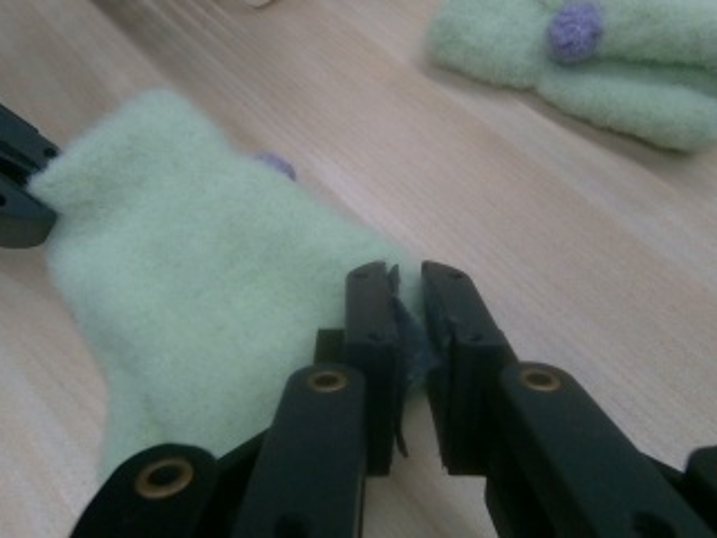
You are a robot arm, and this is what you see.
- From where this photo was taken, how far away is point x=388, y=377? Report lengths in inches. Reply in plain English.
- The estimated depth of point x=388, y=377 from the camera is 2.8 inches.
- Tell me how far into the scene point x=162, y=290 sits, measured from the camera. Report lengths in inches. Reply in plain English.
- Seen from the camera, point x=162, y=290 lies at a depth of 3.9 inches.
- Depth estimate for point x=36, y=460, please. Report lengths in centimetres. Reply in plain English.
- Point x=36, y=460 lies at roughly 12.0 centimetres from the camera.
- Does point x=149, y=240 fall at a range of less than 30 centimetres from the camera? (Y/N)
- Y.
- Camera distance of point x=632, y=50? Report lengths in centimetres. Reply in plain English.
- The depth of point x=632, y=50 is 13.4 centimetres.
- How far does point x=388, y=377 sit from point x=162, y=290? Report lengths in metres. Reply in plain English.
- Between point x=162, y=290 and point x=388, y=377, the distance is 0.053 metres.
